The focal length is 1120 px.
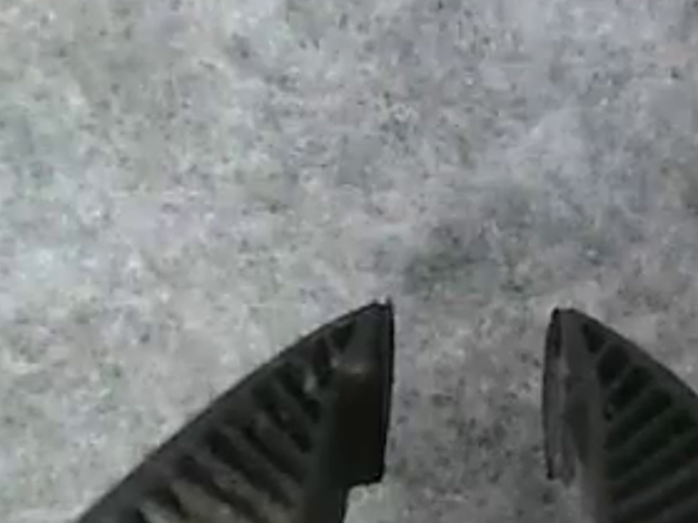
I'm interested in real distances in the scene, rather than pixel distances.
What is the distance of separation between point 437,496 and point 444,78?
0.051 meters

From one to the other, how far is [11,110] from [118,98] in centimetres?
1.2

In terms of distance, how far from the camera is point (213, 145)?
14.1 centimetres

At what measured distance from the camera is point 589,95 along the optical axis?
0.138 meters

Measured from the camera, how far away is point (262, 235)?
0.461ft

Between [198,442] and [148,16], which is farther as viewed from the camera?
[148,16]

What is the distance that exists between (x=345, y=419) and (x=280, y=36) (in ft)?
0.168

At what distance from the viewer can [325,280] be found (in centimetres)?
14.0

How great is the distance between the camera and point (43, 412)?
5.57 inches

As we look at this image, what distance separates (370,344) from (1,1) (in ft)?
0.209

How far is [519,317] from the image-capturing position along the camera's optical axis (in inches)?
5.48

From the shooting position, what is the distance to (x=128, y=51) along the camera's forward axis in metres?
0.141

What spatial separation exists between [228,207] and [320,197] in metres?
0.011

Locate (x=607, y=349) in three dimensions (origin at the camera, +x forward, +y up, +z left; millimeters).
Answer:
(119, -10, -27)

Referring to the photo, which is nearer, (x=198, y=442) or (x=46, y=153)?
(x=198, y=442)

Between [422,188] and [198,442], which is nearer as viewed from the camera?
[198,442]

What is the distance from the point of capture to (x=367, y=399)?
0.118 meters

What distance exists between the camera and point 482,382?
0.139 m

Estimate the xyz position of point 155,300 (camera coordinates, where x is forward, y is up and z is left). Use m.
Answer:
(0.141, -0.004, 0.023)

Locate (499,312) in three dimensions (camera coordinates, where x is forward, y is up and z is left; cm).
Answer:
(13.9, -0.6, -1.9)
